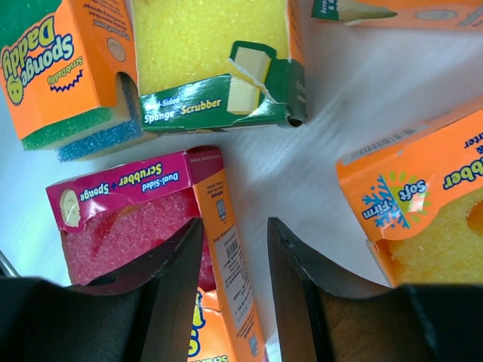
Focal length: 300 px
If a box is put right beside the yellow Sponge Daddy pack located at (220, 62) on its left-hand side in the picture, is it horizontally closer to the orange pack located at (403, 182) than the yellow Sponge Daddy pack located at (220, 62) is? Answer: No.
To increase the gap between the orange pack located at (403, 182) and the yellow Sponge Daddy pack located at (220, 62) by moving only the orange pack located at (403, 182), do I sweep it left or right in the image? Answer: Right.
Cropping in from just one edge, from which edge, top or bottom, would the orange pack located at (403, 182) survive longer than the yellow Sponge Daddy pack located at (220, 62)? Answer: Top.
